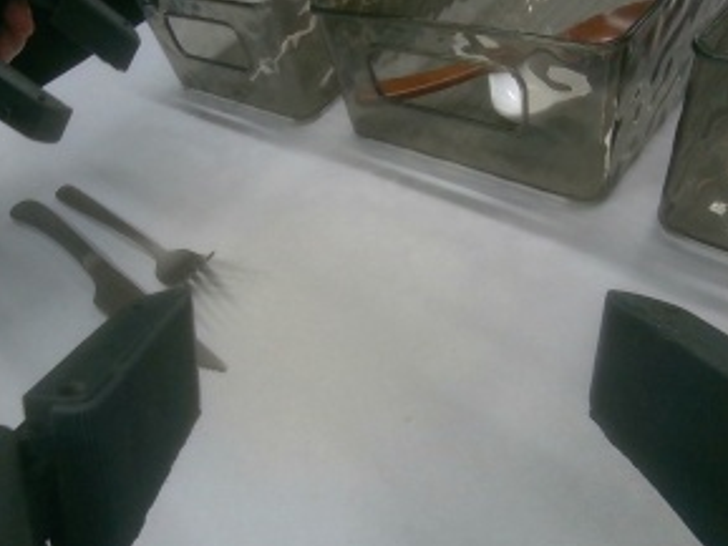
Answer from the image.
Between point (227, 486) and point (44, 260), which is further from where the shot was taken?
Answer: point (44, 260)
Camera-to-point (414, 36) range?
Answer: 23.6 cm
Between point (44, 260) and point (399, 310), how far is it?
Answer: 22.3 cm
So how far away from us is point (653, 16) in this picture?
Answer: 19.7 cm
What depth does the camera see point (399, 310) at?
Answer: 23.2 cm
Give me the depth of point (353, 56).
Answer: 27.3 cm
